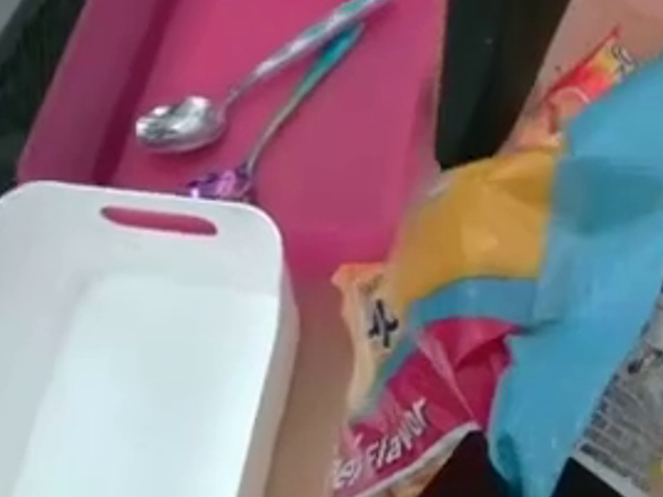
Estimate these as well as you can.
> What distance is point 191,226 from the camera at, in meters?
0.385m
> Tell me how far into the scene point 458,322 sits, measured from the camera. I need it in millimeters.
99mm
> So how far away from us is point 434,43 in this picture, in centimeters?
48.1cm
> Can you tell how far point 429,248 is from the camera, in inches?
4.3in
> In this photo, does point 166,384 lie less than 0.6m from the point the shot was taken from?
yep
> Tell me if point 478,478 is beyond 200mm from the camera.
nope
